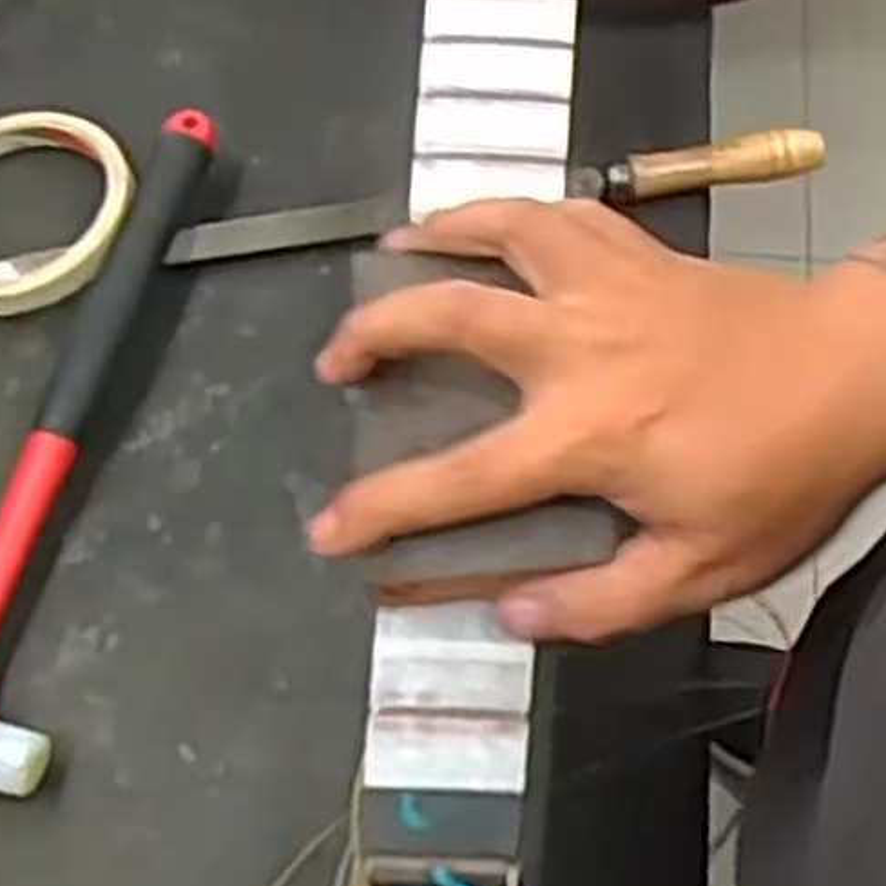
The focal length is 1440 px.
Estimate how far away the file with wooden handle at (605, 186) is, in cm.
58.3
